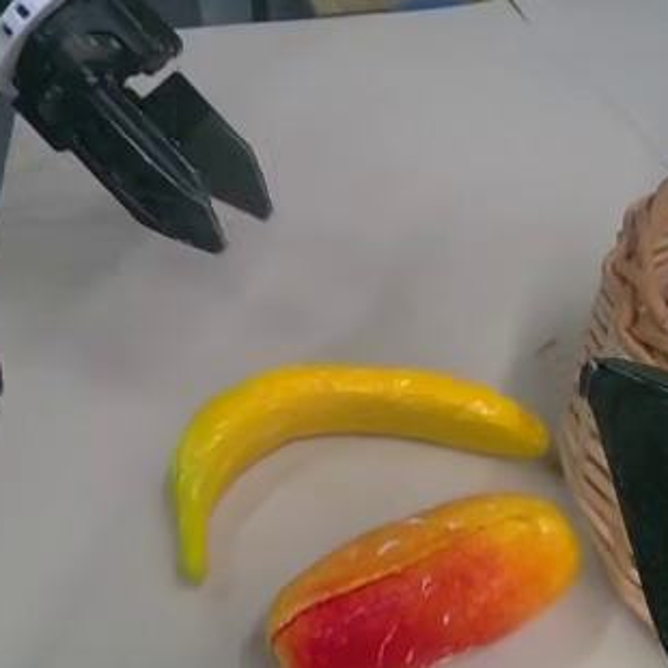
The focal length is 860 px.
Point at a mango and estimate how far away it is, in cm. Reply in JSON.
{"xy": [444, 580], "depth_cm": 25.2}
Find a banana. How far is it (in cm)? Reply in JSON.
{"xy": [285, 406], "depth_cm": 32.4}
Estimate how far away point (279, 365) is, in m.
0.379
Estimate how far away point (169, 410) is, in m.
0.361
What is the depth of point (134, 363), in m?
0.383
